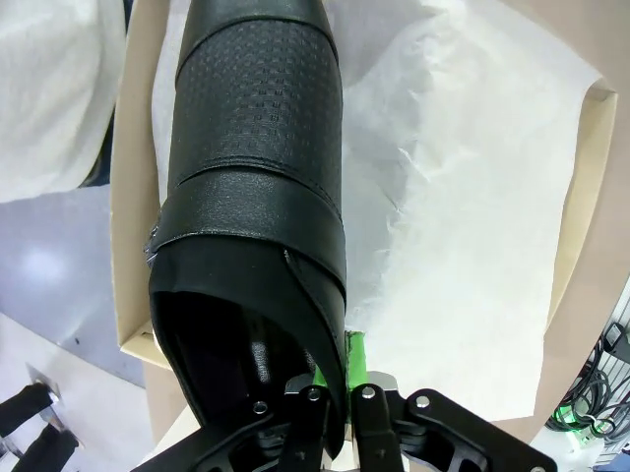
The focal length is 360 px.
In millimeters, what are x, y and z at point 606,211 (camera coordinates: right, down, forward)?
(326, -36, 300)

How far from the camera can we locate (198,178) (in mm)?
101

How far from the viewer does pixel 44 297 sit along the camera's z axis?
175.5cm

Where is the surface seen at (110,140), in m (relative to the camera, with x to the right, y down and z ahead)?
(-0.311, -0.159, 0.466)

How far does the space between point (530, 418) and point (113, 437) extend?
8.996 ft

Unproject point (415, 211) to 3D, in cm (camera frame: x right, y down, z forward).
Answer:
(6.3, -2.0, 21.6)

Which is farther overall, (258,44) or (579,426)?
(579,426)

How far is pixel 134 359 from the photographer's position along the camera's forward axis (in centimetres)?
177.6

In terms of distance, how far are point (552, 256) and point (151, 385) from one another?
1.796ft

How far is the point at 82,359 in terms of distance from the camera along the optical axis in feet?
6.15

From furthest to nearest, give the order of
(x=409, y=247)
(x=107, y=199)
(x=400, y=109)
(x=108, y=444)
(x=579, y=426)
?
1. (x=108, y=444)
2. (x=107, y=199)
3. (x=579, y=426)
4. (x=409, y=247)
5. (x=400, y=109)

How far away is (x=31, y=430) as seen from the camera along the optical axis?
229.2 centimetres

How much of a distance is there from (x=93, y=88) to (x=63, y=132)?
6.7cm

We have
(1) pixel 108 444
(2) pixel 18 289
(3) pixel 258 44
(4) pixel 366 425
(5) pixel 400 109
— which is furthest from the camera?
(1) pixel 108 444

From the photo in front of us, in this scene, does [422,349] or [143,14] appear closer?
[143,14]

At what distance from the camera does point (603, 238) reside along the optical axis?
0.31 meters

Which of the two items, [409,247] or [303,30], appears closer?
[303,30]

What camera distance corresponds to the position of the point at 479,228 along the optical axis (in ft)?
0.83

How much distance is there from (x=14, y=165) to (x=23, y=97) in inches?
3.56

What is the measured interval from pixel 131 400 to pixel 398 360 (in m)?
2.20

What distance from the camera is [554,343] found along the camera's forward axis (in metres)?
0.36

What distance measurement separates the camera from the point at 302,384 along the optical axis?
0.367 feet

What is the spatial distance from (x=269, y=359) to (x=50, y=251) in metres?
2.10
